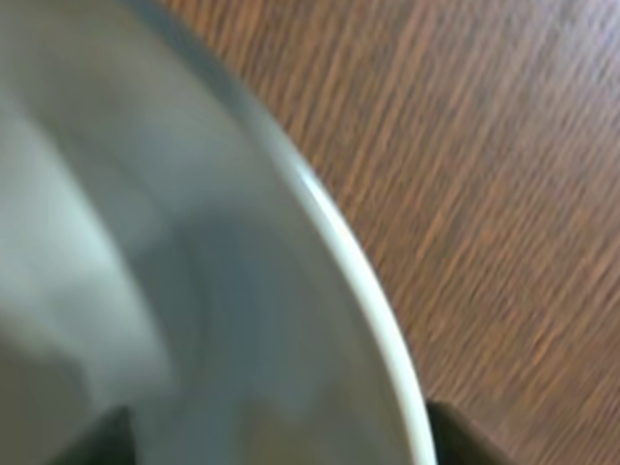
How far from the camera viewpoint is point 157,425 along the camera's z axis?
0.394ft

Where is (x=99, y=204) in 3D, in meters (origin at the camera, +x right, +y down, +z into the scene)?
(-0.043, -0.006, 0.107)

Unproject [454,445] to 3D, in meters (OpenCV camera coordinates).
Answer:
(0.020, 0.031, 0.079)

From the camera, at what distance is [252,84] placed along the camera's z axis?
10.7 centimetres

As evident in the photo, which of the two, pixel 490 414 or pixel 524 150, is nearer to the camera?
pixel 524 150

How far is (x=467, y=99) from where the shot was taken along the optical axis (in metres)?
0.109

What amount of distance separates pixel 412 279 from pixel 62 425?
0.287 feet

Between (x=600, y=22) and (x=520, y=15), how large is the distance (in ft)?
0.049

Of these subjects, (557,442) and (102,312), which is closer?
(102,312)

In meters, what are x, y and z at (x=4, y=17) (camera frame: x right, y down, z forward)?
(-0.055, -0.039, 0.092)

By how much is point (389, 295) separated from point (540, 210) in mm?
36

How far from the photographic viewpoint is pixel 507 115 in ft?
0.363

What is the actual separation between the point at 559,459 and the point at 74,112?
0.139 m

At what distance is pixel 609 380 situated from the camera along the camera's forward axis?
0.132 meters

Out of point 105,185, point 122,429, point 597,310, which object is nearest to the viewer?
point 122,429

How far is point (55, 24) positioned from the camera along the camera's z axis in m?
0.092

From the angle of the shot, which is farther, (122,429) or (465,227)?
(465,227)

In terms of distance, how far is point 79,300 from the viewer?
113 mm

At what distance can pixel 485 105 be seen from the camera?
0.361 feet

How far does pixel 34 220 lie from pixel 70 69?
1.30 inches

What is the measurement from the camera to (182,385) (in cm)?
11.7

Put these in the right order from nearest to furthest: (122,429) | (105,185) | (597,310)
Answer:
1. (122,429)
2. (105,185)
3. (597,310)

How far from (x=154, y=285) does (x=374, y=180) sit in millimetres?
51
